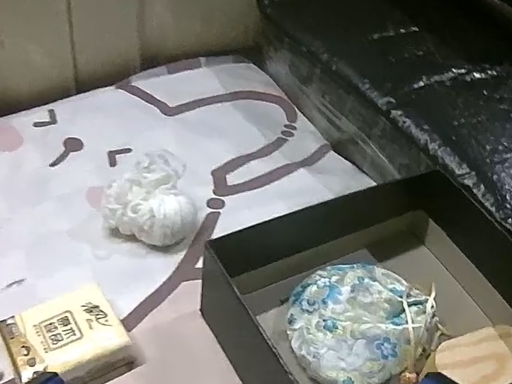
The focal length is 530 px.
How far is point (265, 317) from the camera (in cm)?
35.6
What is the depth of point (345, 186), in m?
0.449
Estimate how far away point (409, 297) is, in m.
0.336
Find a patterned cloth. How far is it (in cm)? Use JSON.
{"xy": [355, 336], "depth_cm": 31.6}
